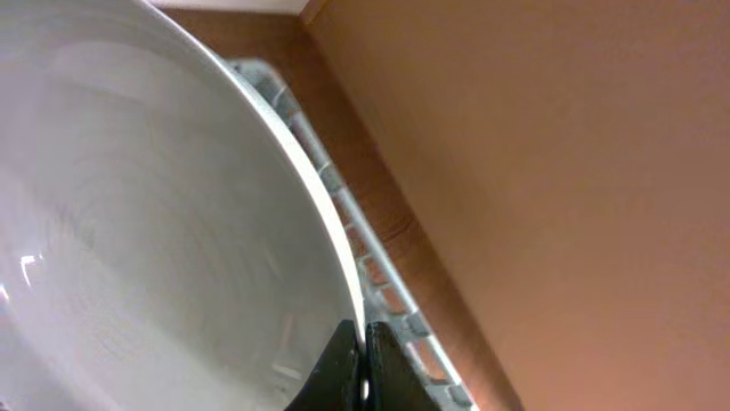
The white round plate at pixel (138, 228): more than 0.16 m from the lens or not? nope
Could you tell me how far apart the white round plate at pixel (138, 228) and the dishwasher rack at pixel (376, 284) really are? 0.324 m
How far does the dishwasher rack at pixel (376, 284) lie from the point of view of this shot? 0.419 m
What's the depth to the spot at (697, 126)? 0.386 m
Camera-to-spot at (297, 329) range? 0.115 m
Camera-to-spot at (152, 175) range? 0.114 m
I'm trying to figure out how much farther back the spot at (284, 38) is than the spot at (598, 172). Any idea? 0.144 m
How far is the spot at (259, 77) from where the picture was taken? 0.415 m
